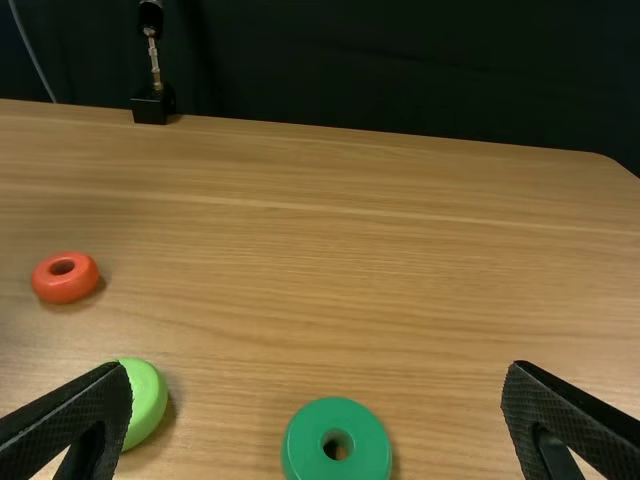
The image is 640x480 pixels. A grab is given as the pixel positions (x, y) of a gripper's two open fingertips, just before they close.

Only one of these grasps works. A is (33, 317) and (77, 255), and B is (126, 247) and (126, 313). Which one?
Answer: A

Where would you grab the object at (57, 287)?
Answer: [[19, 301], [113, 269]]

